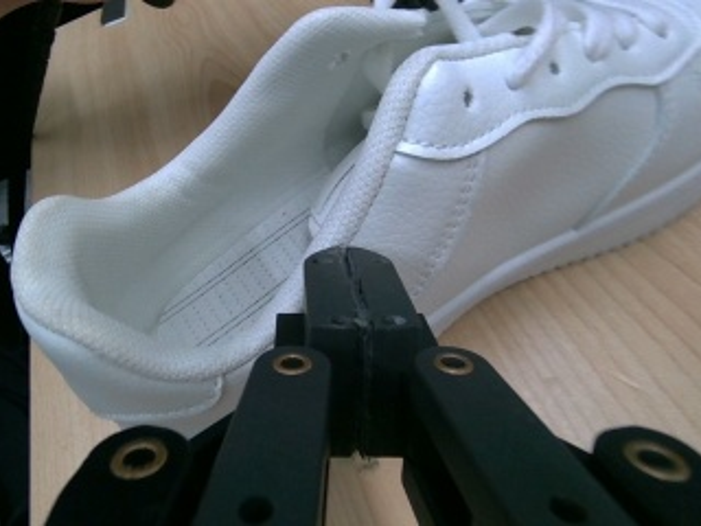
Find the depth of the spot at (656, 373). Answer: 0.158 meters
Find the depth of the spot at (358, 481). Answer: 0.153 meters
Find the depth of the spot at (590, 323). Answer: 0.170 meters
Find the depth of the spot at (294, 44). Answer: 0.133 meters
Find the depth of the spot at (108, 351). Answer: 0.097 meters
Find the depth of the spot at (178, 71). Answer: 0.303 meters
